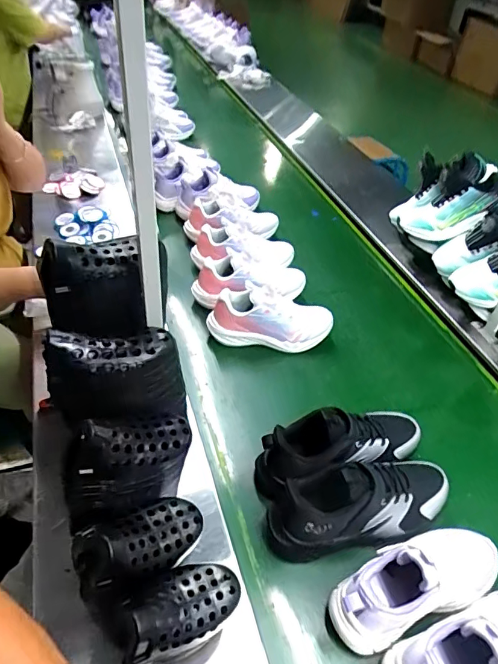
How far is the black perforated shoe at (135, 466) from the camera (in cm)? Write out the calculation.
Opposite edges: (63, 467), (183, 467)
Real size parallel to the image plane ≈ 13.6 cm
Apparent size = 183 - 63 = 120 px
Focal length ≈ 470 px
Distance = focal length · real size / apparent size = 470 · 13.6 / 120 = 53.3 cm
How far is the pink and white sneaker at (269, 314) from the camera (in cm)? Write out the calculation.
Opposite edges: (215, 304), (325, 339)
Real size parallel to the image plane ≈ 22.2 cm
Apparent size = √((325 - 215)² + (339 - 304)²) = 115 px
Distance = focal length · real size / apparent size = 470 · 22.2 / 115 = 90.7 cm
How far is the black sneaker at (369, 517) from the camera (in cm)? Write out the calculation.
Opposite edges: (266, 529), (449, 484)
Real size parallel to the image plane ≈ 25.4 cm
Apparent size = √((449 - 266)² + (529 - 484)²) = 188 px
Distance = focal length · real size / apparent size = 470 · 25.4 / 188 = 63.5 cm
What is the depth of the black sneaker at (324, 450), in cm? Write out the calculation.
Opposite edges: (253, 474), (418, 424)
Real size parallel to the image plane ≈ 25.2 cm
Apparent size = √((418 - 253)² + (474 - 424)²) = 172 px
Distance = focal length · real size / apparent size = 470 · 25.2 / 172 = 68.9 cm
